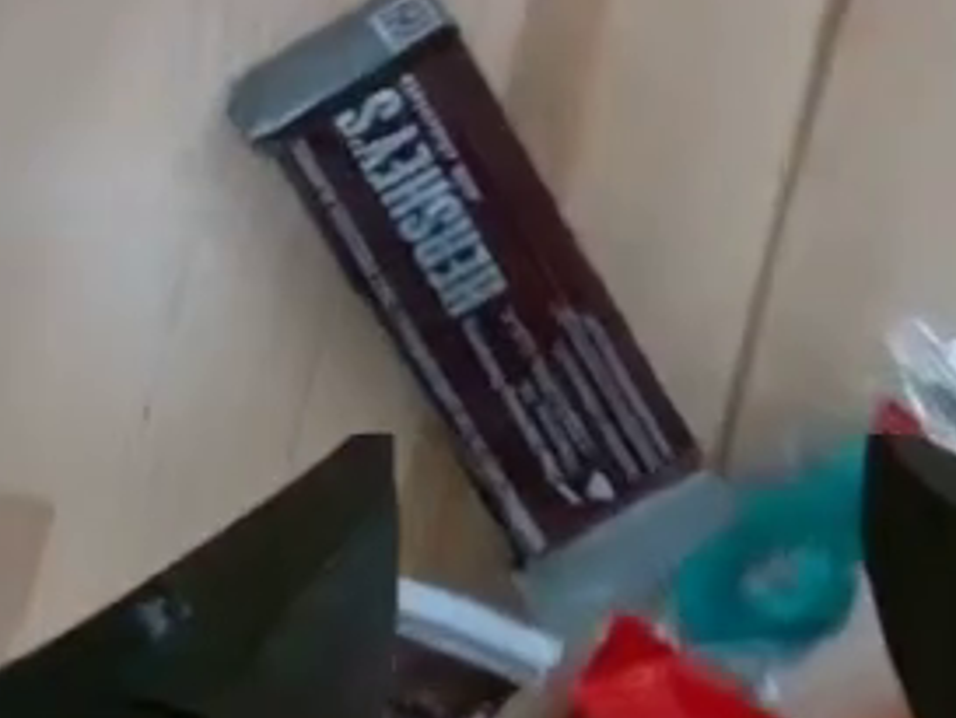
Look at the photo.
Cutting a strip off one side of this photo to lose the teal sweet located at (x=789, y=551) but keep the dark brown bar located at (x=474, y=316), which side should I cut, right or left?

right

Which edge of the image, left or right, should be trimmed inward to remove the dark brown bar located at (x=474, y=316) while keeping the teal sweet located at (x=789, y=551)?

left

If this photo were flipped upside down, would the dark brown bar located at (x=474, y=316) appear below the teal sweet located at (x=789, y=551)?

yes

